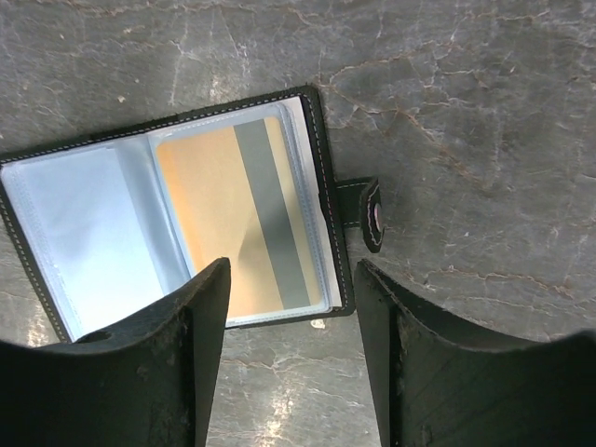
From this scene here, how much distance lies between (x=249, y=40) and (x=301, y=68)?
24 mm

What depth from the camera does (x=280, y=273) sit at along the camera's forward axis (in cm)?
16.5

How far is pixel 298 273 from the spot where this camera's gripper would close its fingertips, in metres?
0.016

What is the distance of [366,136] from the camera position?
0.151 meters

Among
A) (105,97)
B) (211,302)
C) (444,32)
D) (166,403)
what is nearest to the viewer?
(166,403)

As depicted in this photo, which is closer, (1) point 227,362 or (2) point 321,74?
(2) point 321,74

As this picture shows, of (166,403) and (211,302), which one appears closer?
(166,403)

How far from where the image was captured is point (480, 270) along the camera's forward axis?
0.163 metres

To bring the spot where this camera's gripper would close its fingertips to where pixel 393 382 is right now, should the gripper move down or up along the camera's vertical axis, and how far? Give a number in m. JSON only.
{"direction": "down", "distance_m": 0.023}

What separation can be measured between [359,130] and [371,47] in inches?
1.25

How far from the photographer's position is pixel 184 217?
161 mm

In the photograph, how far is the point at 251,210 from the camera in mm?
157

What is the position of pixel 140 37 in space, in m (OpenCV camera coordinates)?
(-0.064, -0.077, 0.149)

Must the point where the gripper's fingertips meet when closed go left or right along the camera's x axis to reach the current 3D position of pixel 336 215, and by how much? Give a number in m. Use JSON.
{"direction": "right", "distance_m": 0.019}

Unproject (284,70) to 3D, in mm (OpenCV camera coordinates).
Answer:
(-5, -62, 147)

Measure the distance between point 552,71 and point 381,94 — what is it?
6.4 cm

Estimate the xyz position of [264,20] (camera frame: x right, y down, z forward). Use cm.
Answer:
(-1.3, -8.1, 14.2)

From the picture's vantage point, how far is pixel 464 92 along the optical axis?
143 mm

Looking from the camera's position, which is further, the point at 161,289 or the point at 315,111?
the point at 161,289

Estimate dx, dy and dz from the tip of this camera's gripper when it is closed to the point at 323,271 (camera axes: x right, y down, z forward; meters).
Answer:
(0.014, 0.003, 0.015)

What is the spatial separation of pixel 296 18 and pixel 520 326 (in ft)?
0.548

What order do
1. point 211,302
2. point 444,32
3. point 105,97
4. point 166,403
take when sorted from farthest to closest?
point 105,97 → point 444,32 → point 211,302 → point 166,403

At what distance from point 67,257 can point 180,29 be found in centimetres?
11.6

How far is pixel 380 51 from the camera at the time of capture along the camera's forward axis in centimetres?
14.1

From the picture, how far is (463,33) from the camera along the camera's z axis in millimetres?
137

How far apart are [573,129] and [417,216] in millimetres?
68

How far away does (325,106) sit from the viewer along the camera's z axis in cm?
15.0
